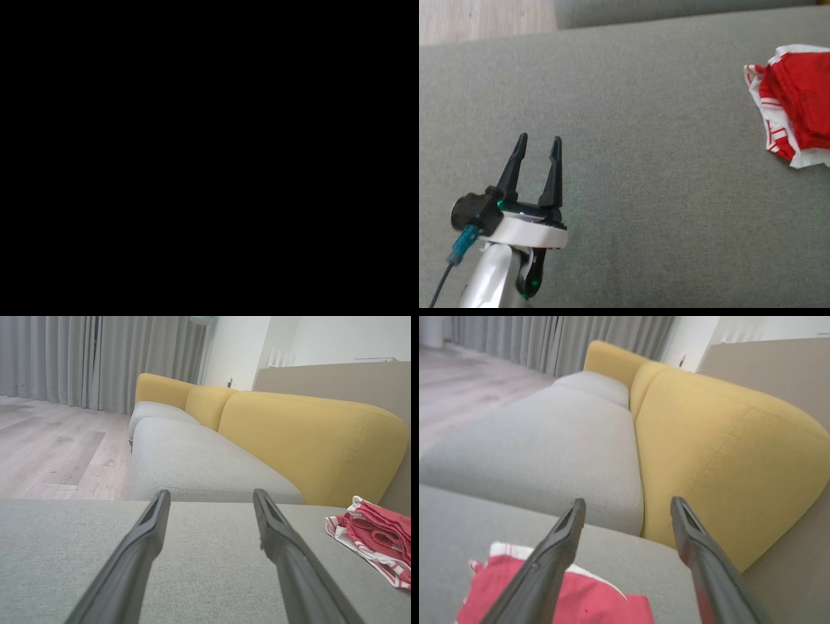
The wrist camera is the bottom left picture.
From the camera's viewpoint, the closer of the surface at (x=319, y=550) and the wood floor at (x=21, y=445) is the surface at (x=319, y=550).
In camera coordinates, the surface at (x=150, y=384) has a depth of 255.3 centimetres.
The estimated depth of the surface at (x=370, y=508) from the camera is 34.6 centimetres.
